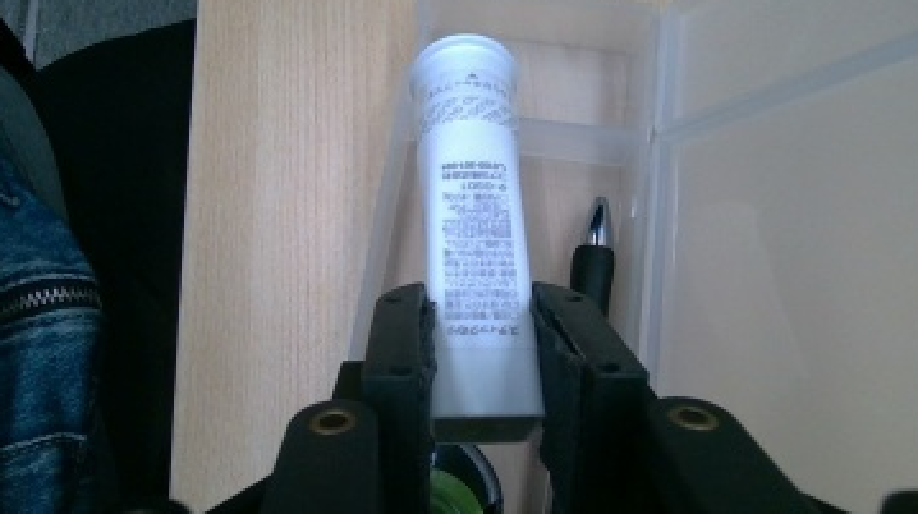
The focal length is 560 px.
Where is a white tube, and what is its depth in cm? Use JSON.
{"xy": [487, 384], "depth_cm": 9.0}
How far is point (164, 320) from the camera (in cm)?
24.2
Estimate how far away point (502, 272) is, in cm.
9.9
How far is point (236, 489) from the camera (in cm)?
15.3
